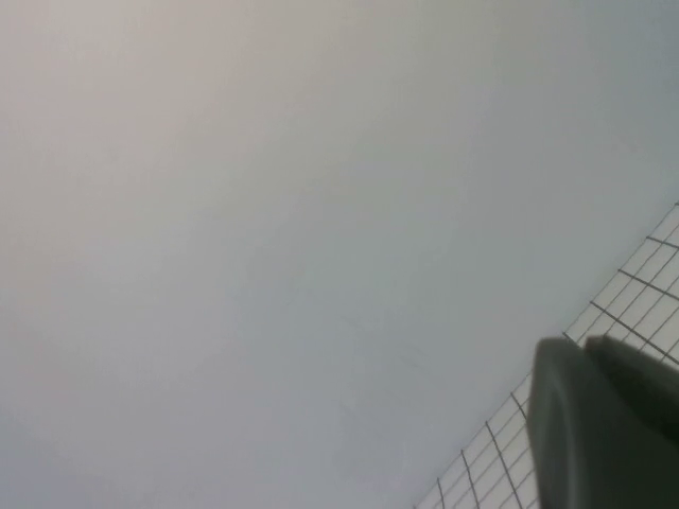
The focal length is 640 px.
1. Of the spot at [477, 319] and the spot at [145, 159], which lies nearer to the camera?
The spot at [145, 159] is nearer the lens.
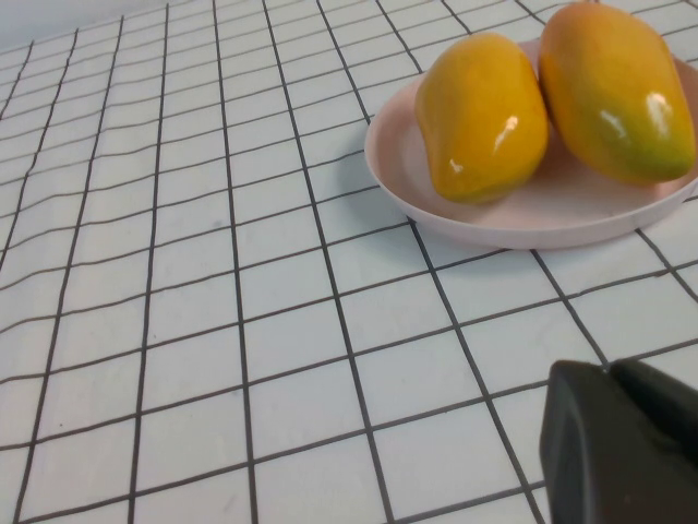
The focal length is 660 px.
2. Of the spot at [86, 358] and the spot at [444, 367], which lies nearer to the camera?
The spot at [444, 367] is nearer the lens.
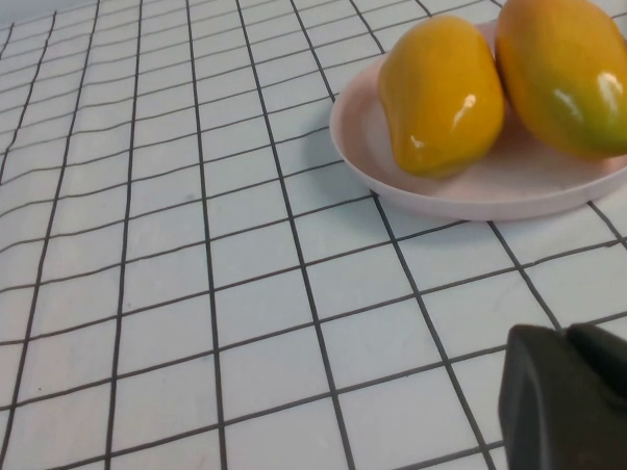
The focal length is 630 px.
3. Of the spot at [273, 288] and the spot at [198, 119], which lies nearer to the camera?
The spot at [273, 288] is nearer the lens.
